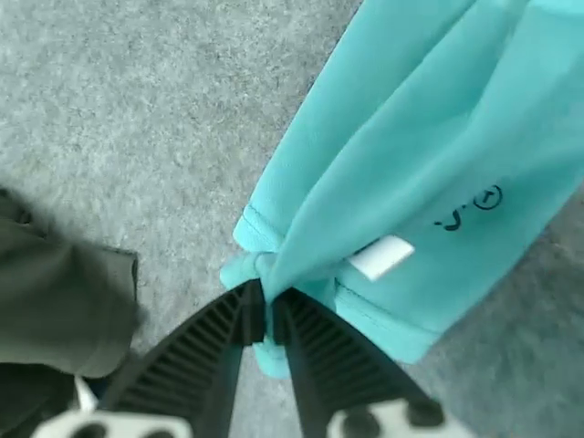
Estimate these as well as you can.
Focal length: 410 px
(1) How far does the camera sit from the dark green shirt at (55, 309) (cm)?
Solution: 21.7 centimetres
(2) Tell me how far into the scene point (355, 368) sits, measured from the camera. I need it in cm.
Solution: 9.1 centimetres
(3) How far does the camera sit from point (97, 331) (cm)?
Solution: 21.9 centimetres
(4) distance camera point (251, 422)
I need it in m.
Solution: 0.225 metres
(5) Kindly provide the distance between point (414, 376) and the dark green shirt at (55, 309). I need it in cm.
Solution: 18.5 centimetres
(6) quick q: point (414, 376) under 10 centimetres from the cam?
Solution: no
